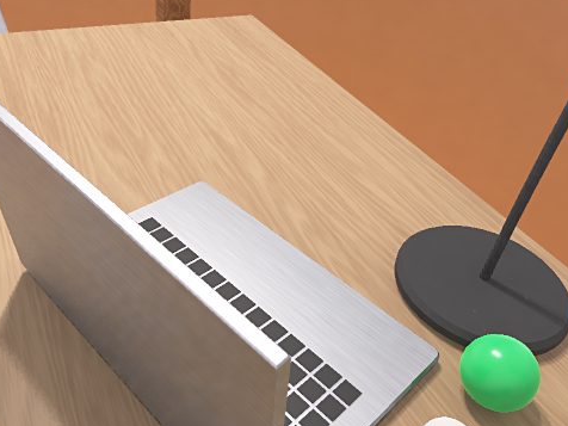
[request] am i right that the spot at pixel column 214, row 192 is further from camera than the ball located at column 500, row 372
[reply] yes
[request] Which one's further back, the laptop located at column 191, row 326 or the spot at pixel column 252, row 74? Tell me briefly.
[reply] Looks like the spot at pixel column 252, row 74.
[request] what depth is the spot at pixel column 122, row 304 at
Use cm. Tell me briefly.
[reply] Roughly 32.1 cm.
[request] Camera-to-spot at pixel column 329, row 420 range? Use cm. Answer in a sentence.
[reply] The spot at pixel column 329, row 420 sits about 40.6 cm away.
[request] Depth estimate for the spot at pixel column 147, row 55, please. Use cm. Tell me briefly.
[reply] 88.1 cm.
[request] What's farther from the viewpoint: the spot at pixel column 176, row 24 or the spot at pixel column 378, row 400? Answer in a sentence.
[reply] The spot at pixel column 176, row 24 is further.
